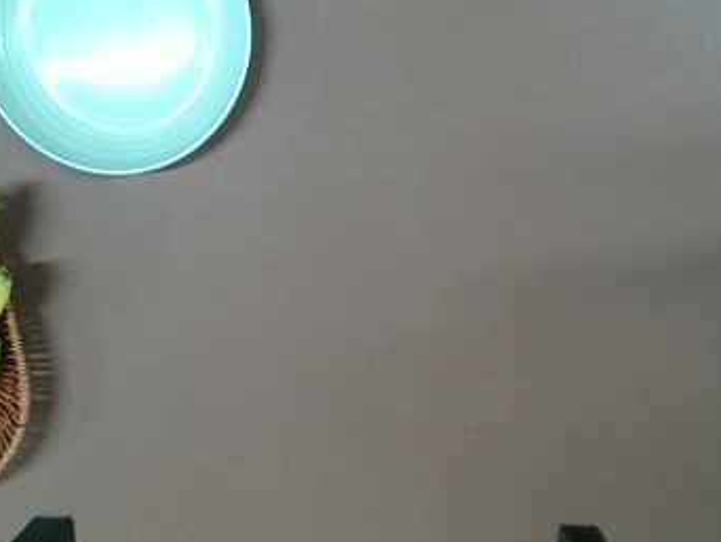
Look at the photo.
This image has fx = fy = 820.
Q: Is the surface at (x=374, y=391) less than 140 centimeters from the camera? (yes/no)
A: Yes.
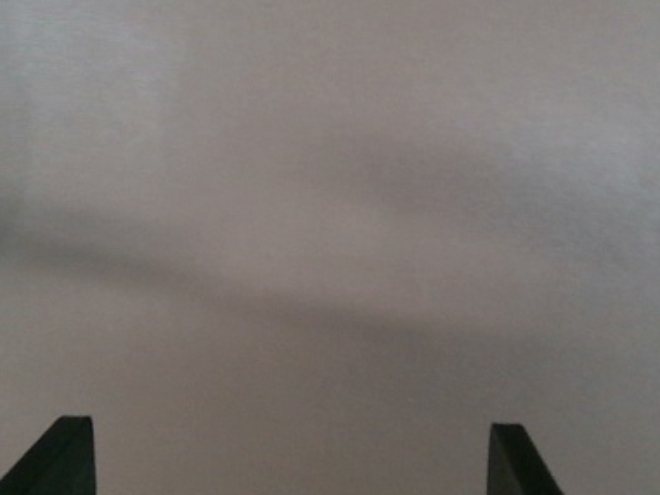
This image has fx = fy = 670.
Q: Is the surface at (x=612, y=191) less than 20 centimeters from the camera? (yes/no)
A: No.
